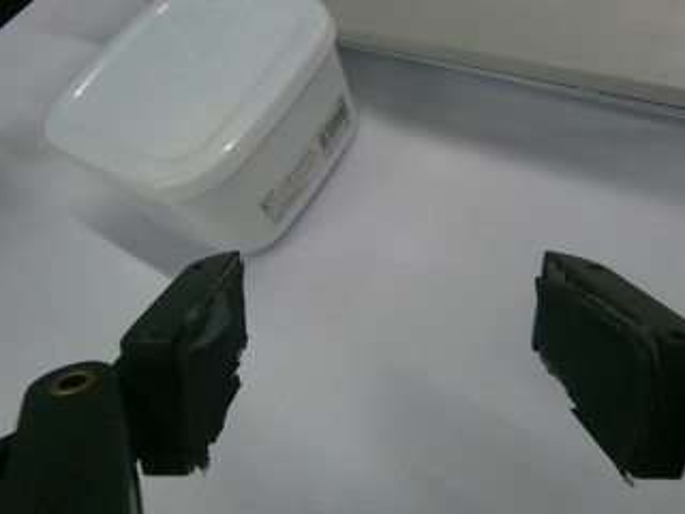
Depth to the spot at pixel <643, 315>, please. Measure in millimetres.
72 mm.
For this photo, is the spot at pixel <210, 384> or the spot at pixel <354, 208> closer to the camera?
The spot at pixel <210, 384>.
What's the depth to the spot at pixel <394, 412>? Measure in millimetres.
171 mm.
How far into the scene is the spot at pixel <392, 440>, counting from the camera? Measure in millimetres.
166 mm.
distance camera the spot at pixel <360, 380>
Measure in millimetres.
181 mm.
